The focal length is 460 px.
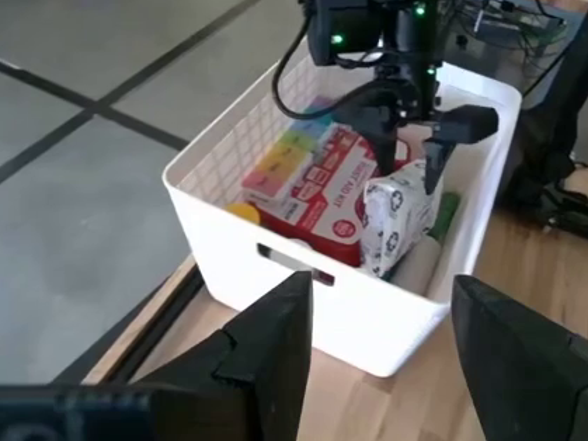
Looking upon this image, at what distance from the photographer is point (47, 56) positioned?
235.8 cm

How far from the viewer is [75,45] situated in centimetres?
243.8

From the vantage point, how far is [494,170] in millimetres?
481

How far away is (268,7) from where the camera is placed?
2.832m

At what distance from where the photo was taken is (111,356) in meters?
0.533

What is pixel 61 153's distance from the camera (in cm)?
193.3

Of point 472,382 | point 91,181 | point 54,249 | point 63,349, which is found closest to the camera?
point 472,382

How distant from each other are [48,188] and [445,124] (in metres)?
1.738

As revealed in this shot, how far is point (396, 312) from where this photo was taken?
1.307 ft

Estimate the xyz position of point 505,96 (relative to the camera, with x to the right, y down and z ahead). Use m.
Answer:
(0.277, -0.163, 0.564)

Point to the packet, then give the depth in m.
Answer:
[396, 222], 0.510 m

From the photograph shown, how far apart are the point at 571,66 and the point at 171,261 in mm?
1364

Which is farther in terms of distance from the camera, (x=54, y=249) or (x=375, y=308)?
(x=54, y=249)

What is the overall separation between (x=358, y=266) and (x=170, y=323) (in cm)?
24.0

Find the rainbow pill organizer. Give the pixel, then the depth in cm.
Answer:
(282, 159), 60.8 cm

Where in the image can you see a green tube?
(442,215)

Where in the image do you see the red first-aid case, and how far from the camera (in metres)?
(323, 186), 0.612 metres

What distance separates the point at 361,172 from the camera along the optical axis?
2.077 ft

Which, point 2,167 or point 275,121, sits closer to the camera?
point 275,121

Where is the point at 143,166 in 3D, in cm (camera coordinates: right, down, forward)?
(-59.6, -21.8, 191.0)

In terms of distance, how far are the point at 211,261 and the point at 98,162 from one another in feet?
5.189
